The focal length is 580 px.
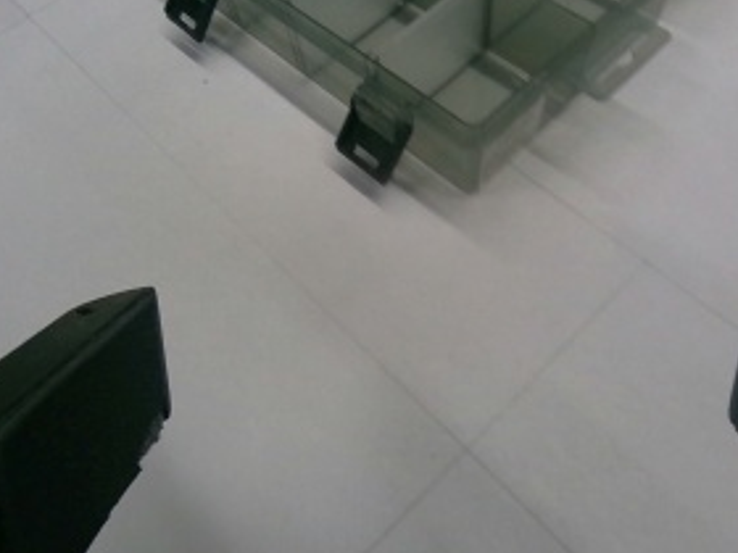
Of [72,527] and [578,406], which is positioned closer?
[72,527]

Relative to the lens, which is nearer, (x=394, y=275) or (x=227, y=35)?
(x=394, y=275)

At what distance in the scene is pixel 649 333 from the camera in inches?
7.46

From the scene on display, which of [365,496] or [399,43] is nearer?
[365,496]

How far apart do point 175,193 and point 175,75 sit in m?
0.067

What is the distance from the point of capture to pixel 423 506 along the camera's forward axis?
17.6 cm

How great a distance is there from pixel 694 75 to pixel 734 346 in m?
0.120

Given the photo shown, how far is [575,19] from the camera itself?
200 millimetres

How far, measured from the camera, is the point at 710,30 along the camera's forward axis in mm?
243

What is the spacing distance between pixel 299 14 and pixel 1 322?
16.2 centimetres

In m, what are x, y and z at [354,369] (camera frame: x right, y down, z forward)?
(-0.005, 0.032, 0.197)

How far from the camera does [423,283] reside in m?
0.208

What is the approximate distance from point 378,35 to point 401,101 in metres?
0.083

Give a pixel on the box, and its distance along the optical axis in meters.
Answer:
[457, 43], 0.230 meters

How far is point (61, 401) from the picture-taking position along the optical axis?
2.62 inches

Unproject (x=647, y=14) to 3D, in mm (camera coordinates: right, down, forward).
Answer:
(110, -103, 220)

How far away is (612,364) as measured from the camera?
187 millimetres

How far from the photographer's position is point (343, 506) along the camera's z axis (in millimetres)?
179
